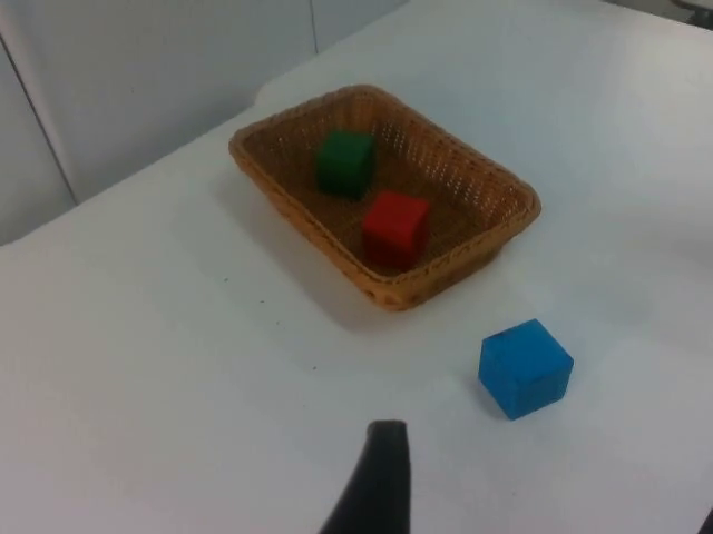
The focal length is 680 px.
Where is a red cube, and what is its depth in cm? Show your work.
Location: (394, 228)
Edges: (387, 266), (403, 195)
Span in the image = √((403 − 387)² + (266 − 195)²) = 73 px
True span ≈ 6.8 cm
Depth = focal length × true span / span in the image = 680 × 6.8 / 73 = 63.3 cm
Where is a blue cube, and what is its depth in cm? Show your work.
Location: (526, 367)
Edges: (485, 386), (564, 350)
Span in the image = √((564 − 485)² + (386 − 350)²) = 87 px
True span ≈ 6.9 cm
Depth = focal length × true span / span in the image = 680 × 6.9 / 87 = 53.9 cm
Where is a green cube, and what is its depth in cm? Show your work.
Location: (345, 158)
Edges: (340, 195), (351, 132)
Span in the image = √((351 − 340)² + (195 − 132)²) = 64 px
True span ≈ 6.6 cm
Depth = focal length × true span / span in the image = 680 × 6.6 / 64 = 70.1 cm
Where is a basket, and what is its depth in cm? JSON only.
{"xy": [484, 206], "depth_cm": 67.8}
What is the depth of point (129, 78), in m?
0.771
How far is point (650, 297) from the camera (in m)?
0.621
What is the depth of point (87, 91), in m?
0.740
